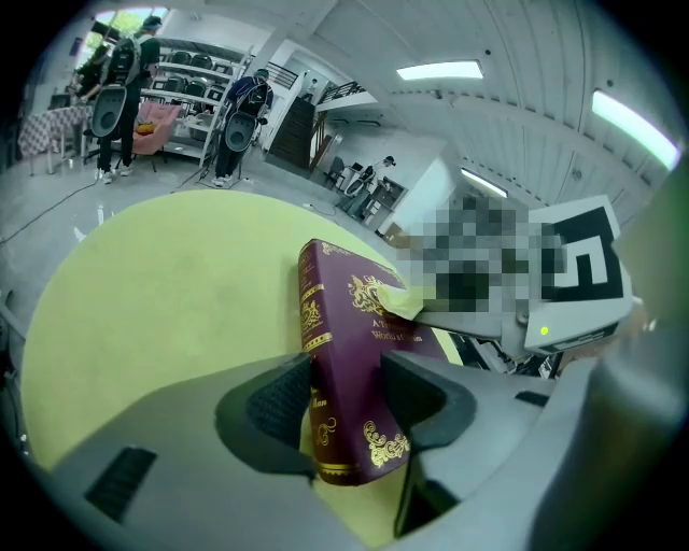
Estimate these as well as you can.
<question>How far from the camera would you say the point at [309, 252] is? Tell me briefly.</question>
<answer>Maybe 7.1 inches.</answer>
<question>I'm checking: the point at [324, 270] further than 2.5 inches from the camera?</question>
<answer>yes</answer>
<question>Out of the point at [304, 260] and the point at [292, 257], which one is the farther away? Tell me briefly.</question>
<answer>The point at [292, 257], I'd say.</answer>
<question>closest to cam between the point at [422, 180] and the point at [333, 133]? Tell me briefly.</question>
<answer>That would be the point at [422, 180].</answer>
<question>Depth to the point at [258, 220], please. Tell me briefly.</question>
<answer>It's roughly 9.2 inches from the lens.</answer>
<question>The point at [258, 220] and the point at [292, 257]: distance? Tell me briefly.</question>
<answer>It comes to 3.7 inches.</answer>
